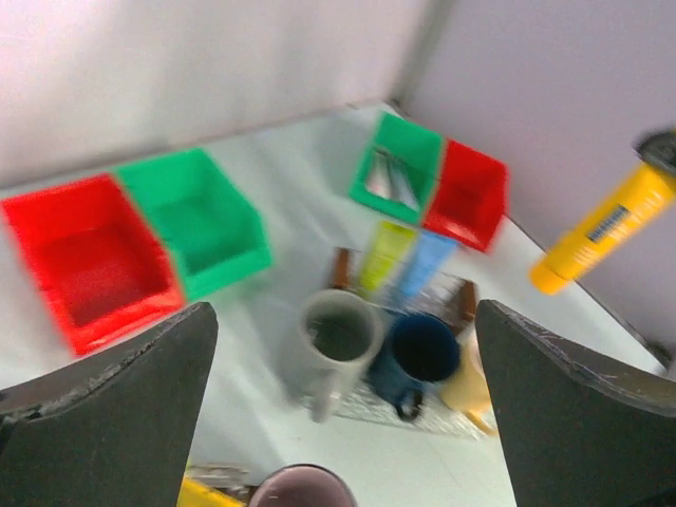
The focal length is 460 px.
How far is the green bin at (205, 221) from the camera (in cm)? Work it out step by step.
Real span: about 18.7 cm
Opposite edges: (165, 155), (236, 280)
Apparent span = sqrt((236 - 165)^2 + (280 - 155)^2) = 144 px
Depth = focal length * real span / apparent span = 460 * 18.7 / 144 = 59.7 cm
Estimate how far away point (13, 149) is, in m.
0.551
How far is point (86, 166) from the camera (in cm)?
63.2
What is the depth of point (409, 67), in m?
0.957
